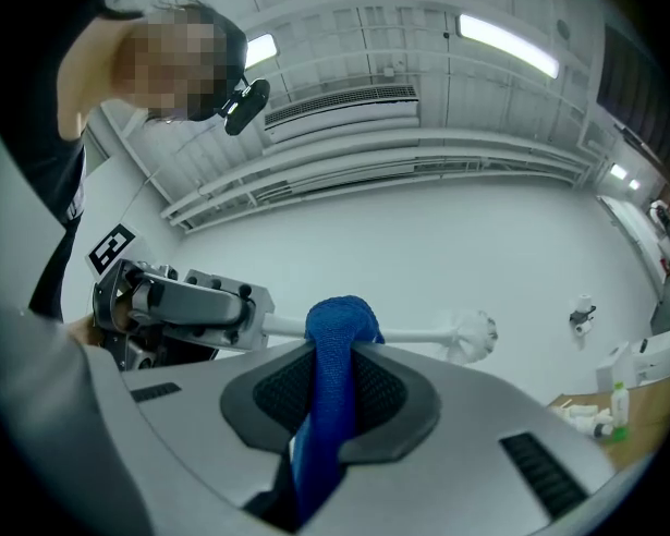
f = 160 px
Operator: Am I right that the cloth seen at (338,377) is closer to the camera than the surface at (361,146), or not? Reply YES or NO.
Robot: YES.
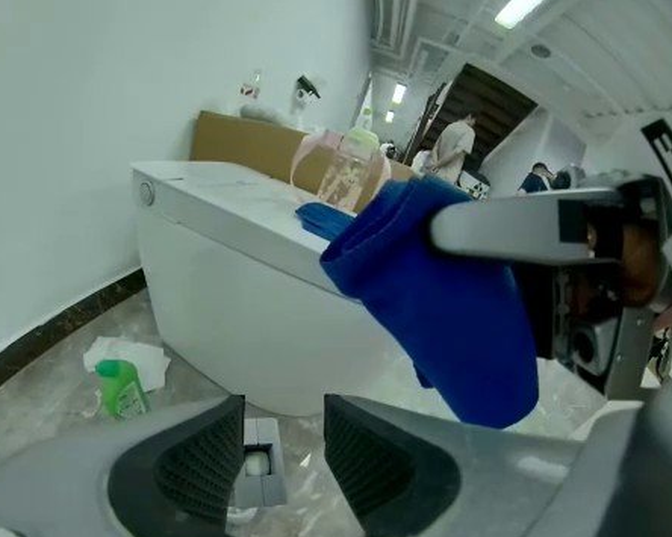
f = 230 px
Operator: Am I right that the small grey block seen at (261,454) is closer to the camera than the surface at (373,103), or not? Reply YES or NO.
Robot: YES.
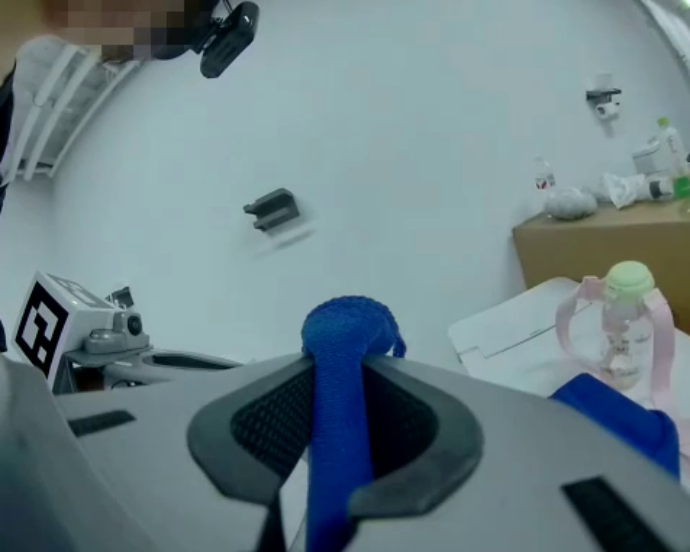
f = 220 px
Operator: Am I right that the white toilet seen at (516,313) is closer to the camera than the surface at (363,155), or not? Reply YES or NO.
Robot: YES.
